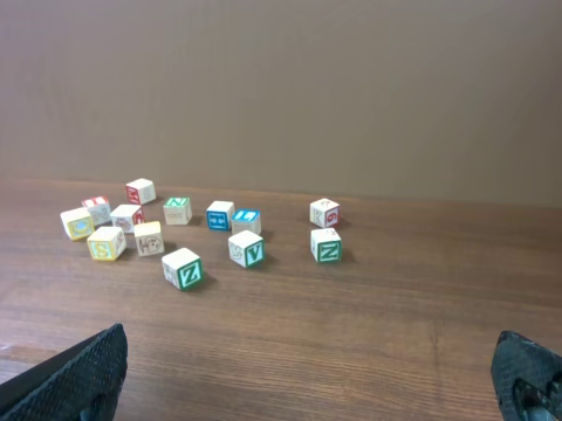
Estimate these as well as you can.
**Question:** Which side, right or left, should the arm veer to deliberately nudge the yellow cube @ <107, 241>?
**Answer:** left

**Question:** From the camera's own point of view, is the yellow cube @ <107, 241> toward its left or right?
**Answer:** left

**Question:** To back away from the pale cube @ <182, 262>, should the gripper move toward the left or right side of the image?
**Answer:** right

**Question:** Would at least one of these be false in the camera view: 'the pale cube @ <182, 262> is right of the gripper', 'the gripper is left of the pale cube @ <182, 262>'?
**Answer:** yes

